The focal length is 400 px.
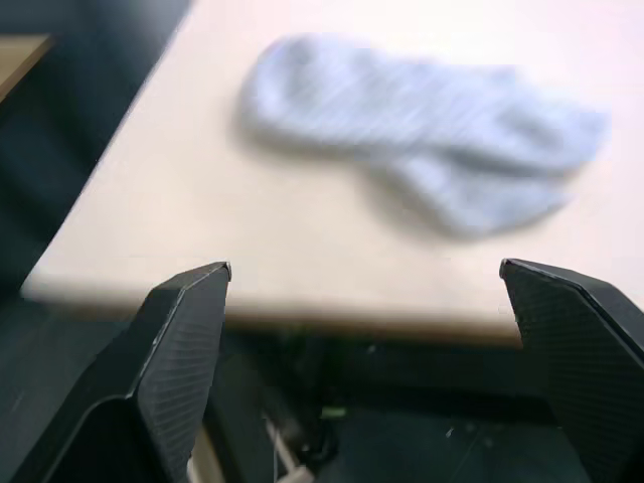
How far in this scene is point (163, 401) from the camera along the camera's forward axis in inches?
2.43

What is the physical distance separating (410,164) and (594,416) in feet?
0.471

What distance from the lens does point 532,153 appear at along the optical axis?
0.613 ft

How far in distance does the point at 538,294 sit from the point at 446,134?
0.426 ft

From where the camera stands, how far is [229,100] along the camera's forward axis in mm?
253

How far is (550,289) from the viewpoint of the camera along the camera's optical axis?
0.082 m

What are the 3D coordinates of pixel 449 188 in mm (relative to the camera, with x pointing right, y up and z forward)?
(59, 24, 184)

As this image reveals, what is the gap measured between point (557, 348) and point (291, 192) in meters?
0.140

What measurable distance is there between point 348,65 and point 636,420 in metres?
0.233

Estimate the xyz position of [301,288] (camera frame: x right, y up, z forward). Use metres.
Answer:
(-0.009, -0.020, 0.163)

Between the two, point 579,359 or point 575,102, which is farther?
point 575,102

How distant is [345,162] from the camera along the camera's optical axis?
20.5 centimetres

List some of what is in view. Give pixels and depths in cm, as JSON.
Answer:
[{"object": "socks", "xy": [432, 122], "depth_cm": 20.4}]

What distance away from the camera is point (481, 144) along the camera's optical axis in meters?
0.192

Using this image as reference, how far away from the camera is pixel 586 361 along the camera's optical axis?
6.9cm

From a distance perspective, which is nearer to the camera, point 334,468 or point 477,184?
point 477,184

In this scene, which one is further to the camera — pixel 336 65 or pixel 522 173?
pixel 336 65

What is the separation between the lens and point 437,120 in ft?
0.673
